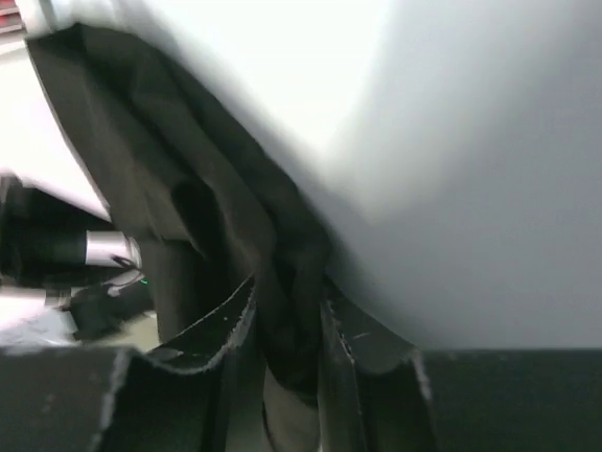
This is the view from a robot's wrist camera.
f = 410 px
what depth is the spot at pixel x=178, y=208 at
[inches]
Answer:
About 6.7in
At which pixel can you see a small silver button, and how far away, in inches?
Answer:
I can't answer that: there isn't a small silver button in the photo.
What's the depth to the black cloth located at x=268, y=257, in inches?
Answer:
About 5.9in
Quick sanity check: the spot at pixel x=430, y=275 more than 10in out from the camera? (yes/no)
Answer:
No
